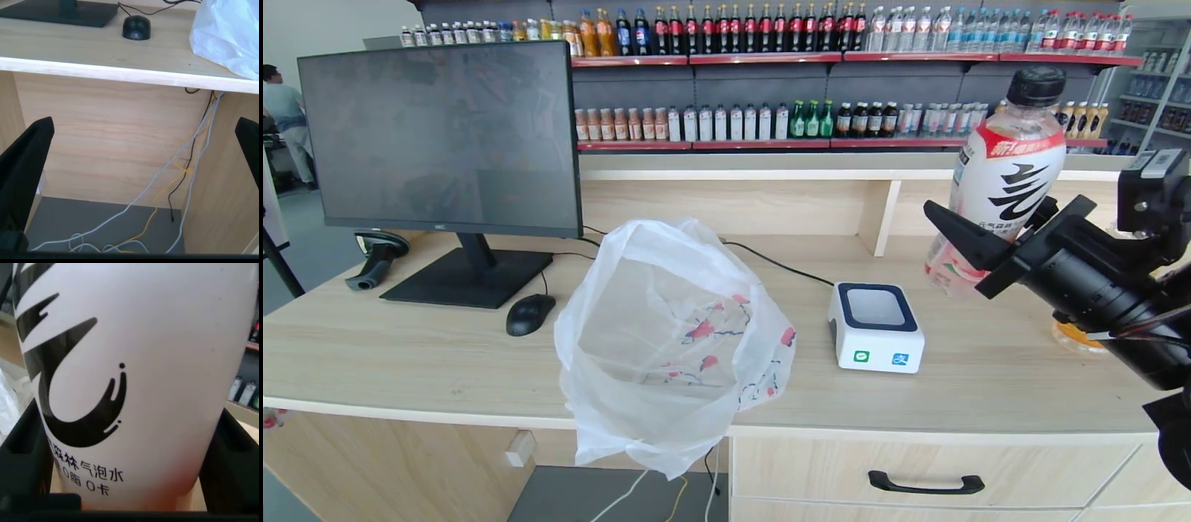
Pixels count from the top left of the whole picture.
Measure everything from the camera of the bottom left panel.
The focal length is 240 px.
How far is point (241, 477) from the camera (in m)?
0.070
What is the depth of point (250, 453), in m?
0.078
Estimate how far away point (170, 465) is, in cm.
7.4
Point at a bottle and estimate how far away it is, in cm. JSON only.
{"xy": [141, 369], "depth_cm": 5.8}
